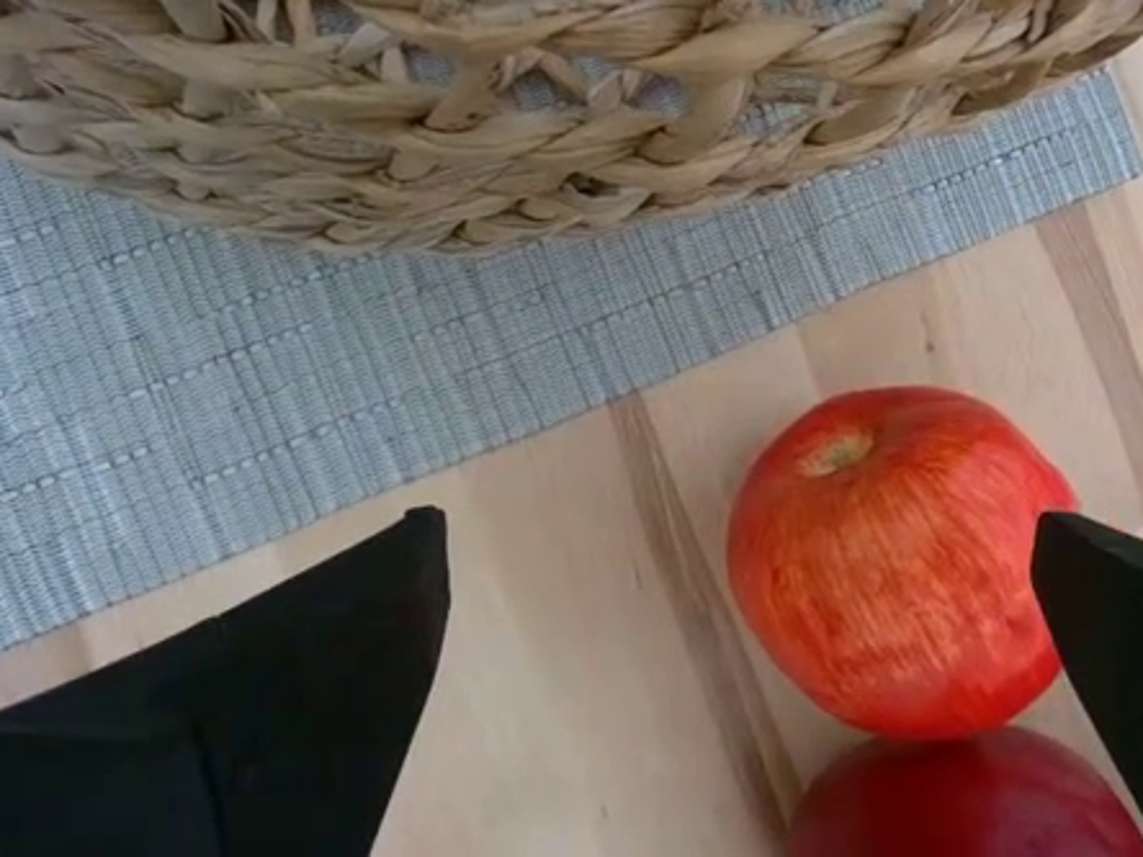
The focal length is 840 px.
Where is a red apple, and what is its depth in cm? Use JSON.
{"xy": [897, 495], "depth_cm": 15.5}
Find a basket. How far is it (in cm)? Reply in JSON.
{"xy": [364, 88], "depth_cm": 9.2}
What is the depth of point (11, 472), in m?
0.190
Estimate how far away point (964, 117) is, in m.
0.134
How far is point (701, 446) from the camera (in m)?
0.218
